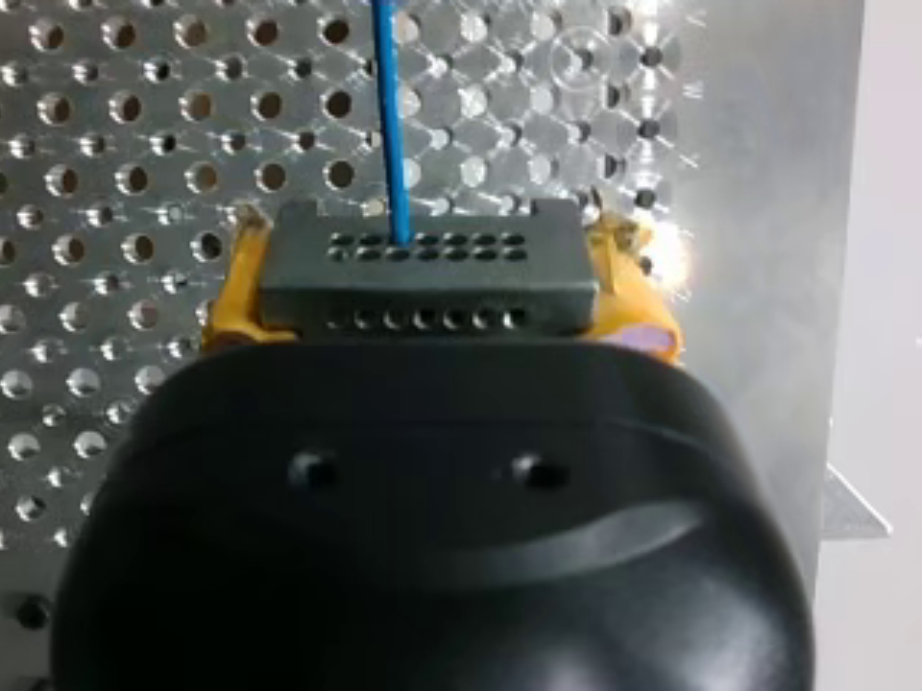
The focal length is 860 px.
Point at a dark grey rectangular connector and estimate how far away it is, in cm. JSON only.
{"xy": [494, 277], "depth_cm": 12.1}
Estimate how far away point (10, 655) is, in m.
0.28
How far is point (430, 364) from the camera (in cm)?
9.0
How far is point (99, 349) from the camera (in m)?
0.26
